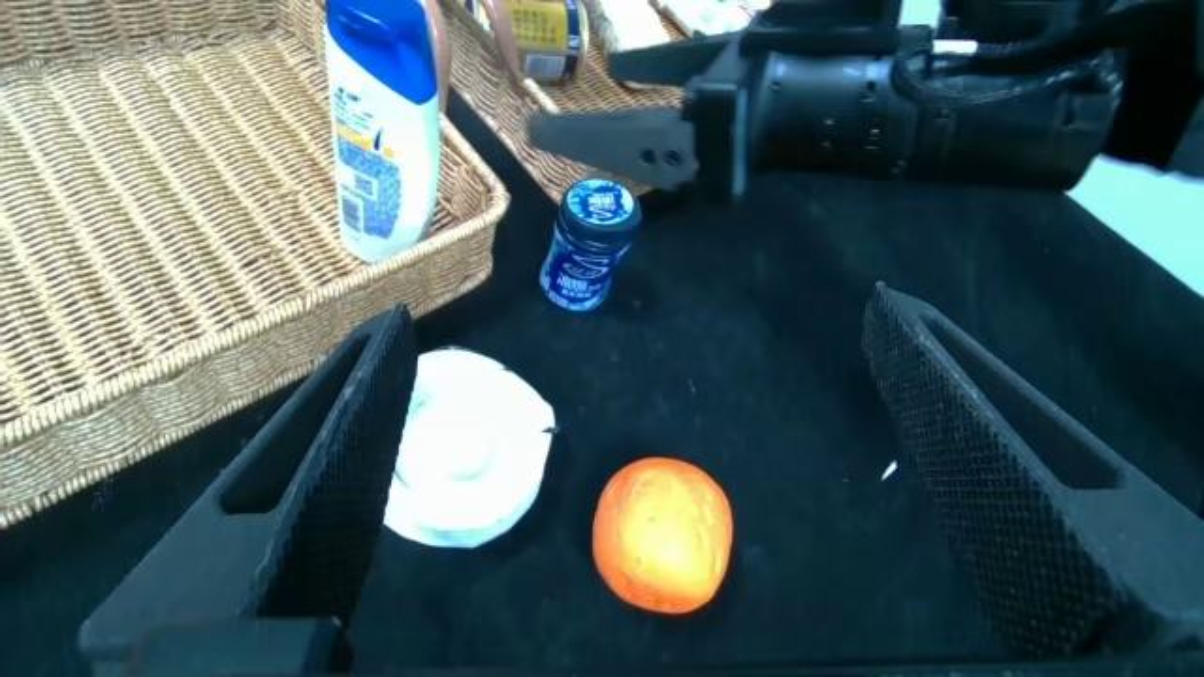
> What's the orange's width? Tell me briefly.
Roughly 0.067 m.
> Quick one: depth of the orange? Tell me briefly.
Maybe 0.288 m.
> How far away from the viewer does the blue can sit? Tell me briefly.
About 0.360 m from the camera.
